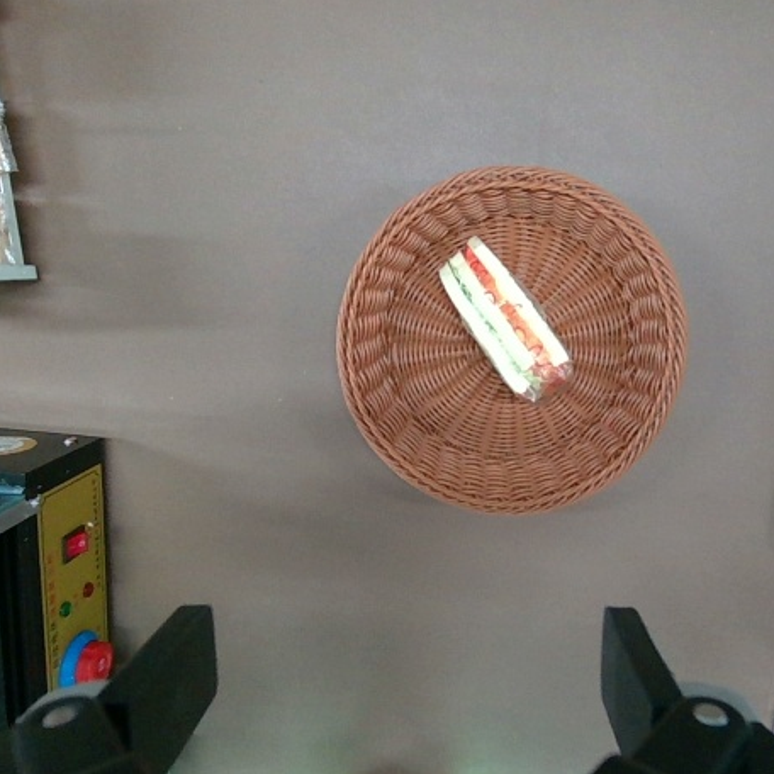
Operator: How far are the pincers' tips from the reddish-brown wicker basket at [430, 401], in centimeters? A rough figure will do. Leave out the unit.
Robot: 45
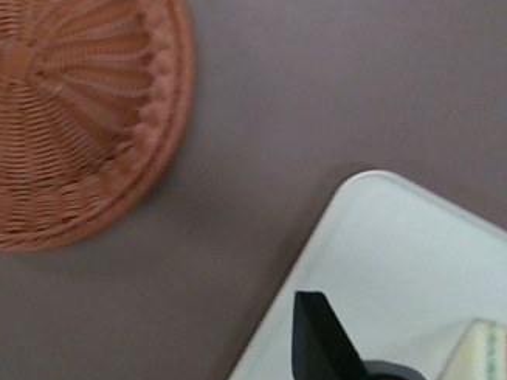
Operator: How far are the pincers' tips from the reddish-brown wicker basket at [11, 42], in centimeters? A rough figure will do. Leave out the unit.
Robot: 37
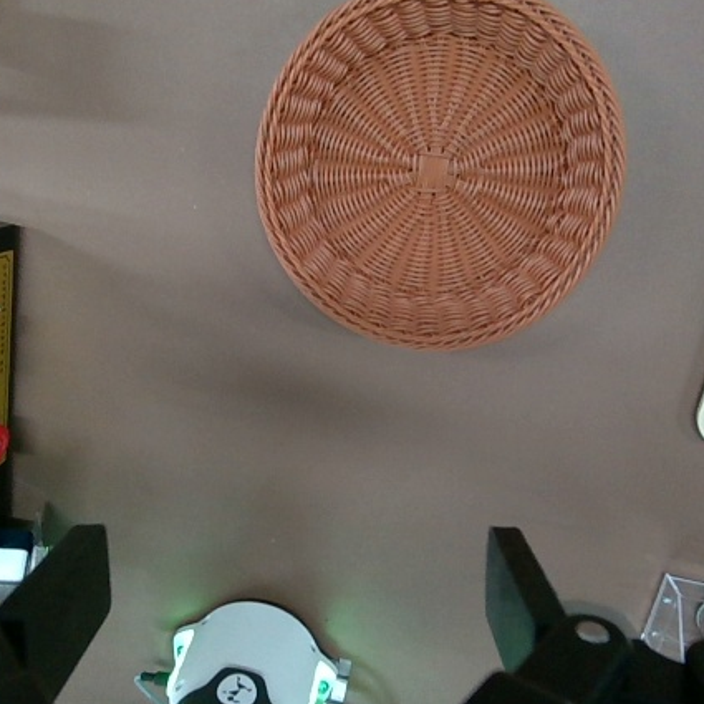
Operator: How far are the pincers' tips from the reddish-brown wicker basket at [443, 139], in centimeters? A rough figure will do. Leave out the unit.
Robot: 45
